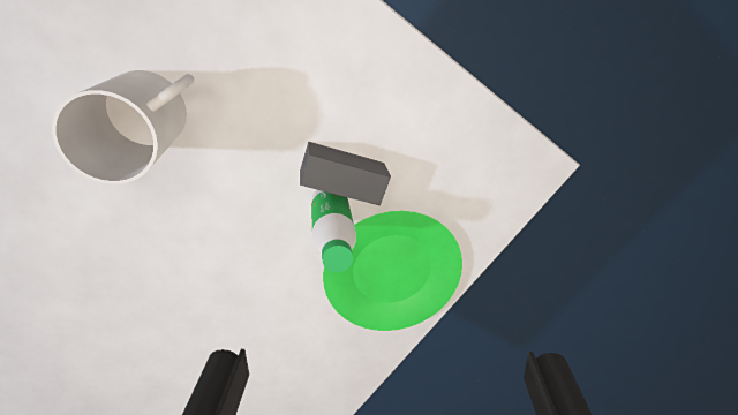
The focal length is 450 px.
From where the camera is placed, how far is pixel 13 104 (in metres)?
0.463

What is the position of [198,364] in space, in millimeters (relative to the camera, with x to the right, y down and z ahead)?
(-240, 222, 636)

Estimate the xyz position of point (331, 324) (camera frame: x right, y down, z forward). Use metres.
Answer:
(-0.053, 0.166, 0.637)

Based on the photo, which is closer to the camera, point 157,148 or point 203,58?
point 157,148

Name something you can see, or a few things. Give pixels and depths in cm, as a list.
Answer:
- bottle (332, 229): 45.3 cm
- mug (117, 128): 48.3 cm
- plate (396, 272): 61.0 cm
- block (344, 174): 49.2 cm

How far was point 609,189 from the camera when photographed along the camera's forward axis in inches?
56.41

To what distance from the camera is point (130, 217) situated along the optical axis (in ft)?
1.742

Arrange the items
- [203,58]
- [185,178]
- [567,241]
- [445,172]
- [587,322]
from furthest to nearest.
[587,322]
[567,241]
[445,172]
[185,178]
[203,58]

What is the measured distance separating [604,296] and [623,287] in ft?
0.236

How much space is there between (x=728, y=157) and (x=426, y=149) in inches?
55.43

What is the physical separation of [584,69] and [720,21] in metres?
0.398

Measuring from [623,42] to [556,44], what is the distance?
19.5 cm

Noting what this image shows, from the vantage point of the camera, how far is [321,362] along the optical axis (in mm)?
664

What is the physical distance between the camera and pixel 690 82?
1.315 meters

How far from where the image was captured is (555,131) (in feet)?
4.340

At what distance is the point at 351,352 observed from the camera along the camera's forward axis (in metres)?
0.664

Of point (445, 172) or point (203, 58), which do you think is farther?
point (445, 172)

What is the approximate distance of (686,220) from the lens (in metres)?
1.528
